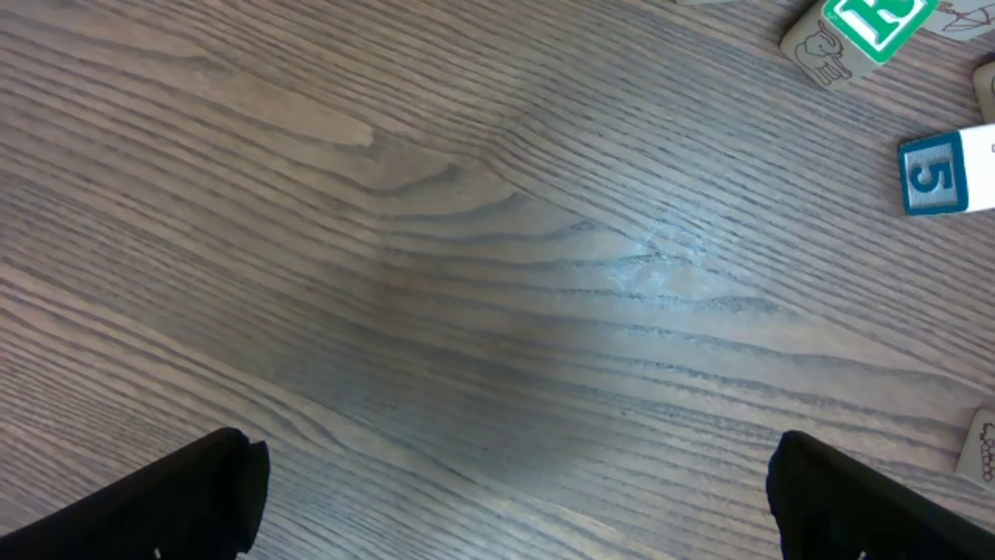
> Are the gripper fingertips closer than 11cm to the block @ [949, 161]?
no
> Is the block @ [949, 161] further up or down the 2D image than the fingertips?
up
